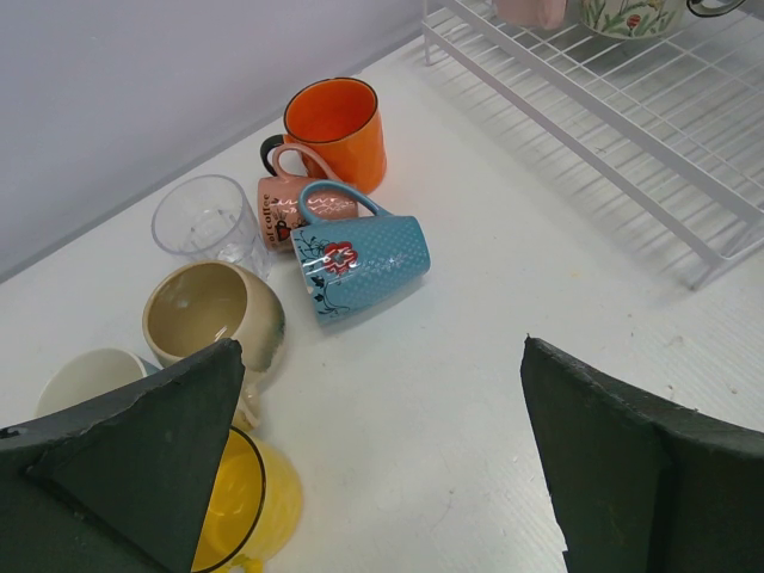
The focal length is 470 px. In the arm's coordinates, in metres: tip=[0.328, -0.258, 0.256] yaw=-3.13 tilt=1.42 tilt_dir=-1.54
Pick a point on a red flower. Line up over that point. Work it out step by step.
Red flower: at (340, 257)
Going straight down, the gripper lands at: (426, 475)
Gap right in the image ≈ -0.056 m
Gap up in the image ≈ 0.146 m
Image right, in the arm's axes = (cos(yaw), sin(yaw)) = (cos(-3.13), sin(-3.13)) = (-1.000, -0.012)
Image up, in the arm's axes = (-sin(yaw), cos(yaw)) = (0.012, -1.000)
Move = gap right × image right + gap up × image up = -0.056 × (-1.000, -0.012) + 0.146 × (0.012, -1.000) = (0.058, -0.145) m
Target = tip + move = (0.328, -0.258) + (0.058, -0.145) = (0.386, -0.403) m
Distance to move = √(0.058² + (-0.145)²) = 0.156 m
Lined up before moving (within 0.02 m)? 0.156 ≥ 0.02, so no
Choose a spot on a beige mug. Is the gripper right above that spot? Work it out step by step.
Beige mug: at (210, 301)
Going straight down, the gripper lands at: (426, 475)
Gap right in the image ≈ -0.174 m
Gap up in the image ≈ 0.132 m
Image right, in the arm's axes = (cos(yaw), sin(yaw)) = (cos(-3.13), sin(-3.13)) = (-1.000, -0.012)
Image up, in the arm's axes = (-sin(yaw), cos(yaw)) = (0.012, -1.000)
Move = gap right × image right + gap up × image up = -0.174 × (-1.000, -0.012) + 0.132 × (0.012, -1.000) = (0.176, -0.130) m
Target = tip + move = (0.328, -0.258) + (0.176, -0.130) = (0.504, -0.388) m
Distance to move = √(0.176² + (-0.130)²) = 0.219 m
Lined up (within 0.02 m)? 0.219 ≥ 0.02, so no
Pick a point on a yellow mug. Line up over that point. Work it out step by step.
Yellow mug: at (275, 488)
Going straight down, the gripper lands at: (426, 475)
Gap right in the image ≈ -0.092 m
Gap up in the image ≈ -0.018 m
Image right, in the arm's axes = (cos(yaw), sin(yaw)) = (cos(-3.13), sin(-3.13)) = (-1.000, -0.012)
Image up, in the arm's axes = (-sin(yaw), cos(yaw)) = (0.012, -1.000)
Move = gap right × image right + gap up × image up = -0.092 × (-1.000, -0.012) + (-0.018) × (0.012, -1.000) = (0.092, 0.019) m
Target = tip + move = (0.328, -0.258) + (0.092, 0.019) = (0.420, -0.239) m
Distance to move = √(0.092² + 0.019²) = 0.094 m
Lined up before moving (within 0.02 m)? 0.094 ≥ 0.02, so no
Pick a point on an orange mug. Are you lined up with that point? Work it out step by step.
Orange mug: at (332, 116)
Going straight down, the gripper lands at: (426, 475)
Gap right in the image ≈ -0.080 m
Gap up in the image ≈ 0.332 m
Image right, in the arm's axes = (cos(yaw), sin(yaw)) = (cos(-3.13), sin(-3.13)) = (-1.000, -0.012)
Image up, in the arm's axes = (-sin(yaw), cos(yaw)) = (0.012, -1.000)
Move = gap right × image right + gap up × image up = -0.080 × (-1.000, -0.012) + 0.332 × (0.012, -1.000) = (0.084, -0.331) m
Target = tip + move = (0.328, -0.258) + (0.084, -0.331) = (0.412, -0.589) m
Distance to move = √(0.084² + (-0.331)²) = 0.341 m
Lined up (within 0.02 m)? 0.341 ≥ 0.02, so no
